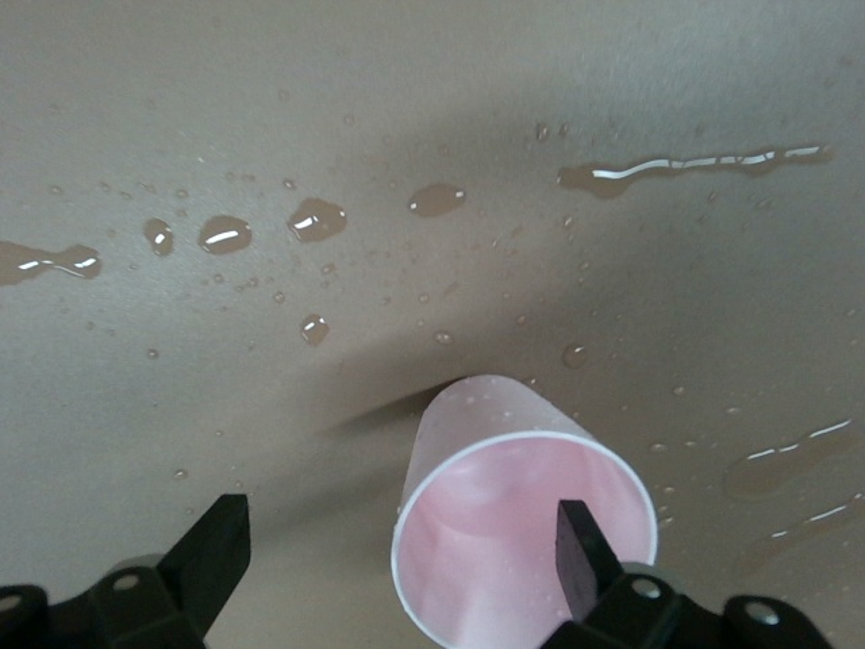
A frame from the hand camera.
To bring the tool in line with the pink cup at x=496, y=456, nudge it right.
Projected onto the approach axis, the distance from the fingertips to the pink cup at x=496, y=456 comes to 6.5 centimeters.
